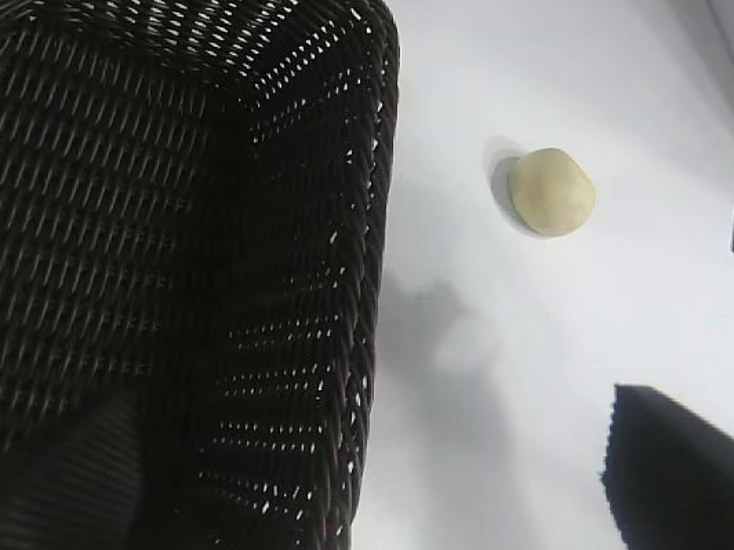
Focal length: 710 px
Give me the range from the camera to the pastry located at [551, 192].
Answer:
Its depth is about 60.5 centimeters.
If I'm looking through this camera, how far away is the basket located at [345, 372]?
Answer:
It's 29.8 centimeters away.
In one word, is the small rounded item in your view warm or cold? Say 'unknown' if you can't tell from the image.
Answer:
Unknown
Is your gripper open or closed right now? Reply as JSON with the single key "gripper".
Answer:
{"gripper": "open"}
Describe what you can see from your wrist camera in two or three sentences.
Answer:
A dark woven basket takes up the left side of the view, and it looks empty in the part I can see. To its right, a small, pale yellow, rounded object rests on a white surface. Blurry dark gripper fingers show at the lower left and lower right, and there are soft shadows on the surface.
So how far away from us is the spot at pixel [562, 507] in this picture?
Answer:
Close to 53.0 centimeters.
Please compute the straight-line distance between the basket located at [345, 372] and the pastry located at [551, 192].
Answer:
Around 36.6 centimeters, point to point.
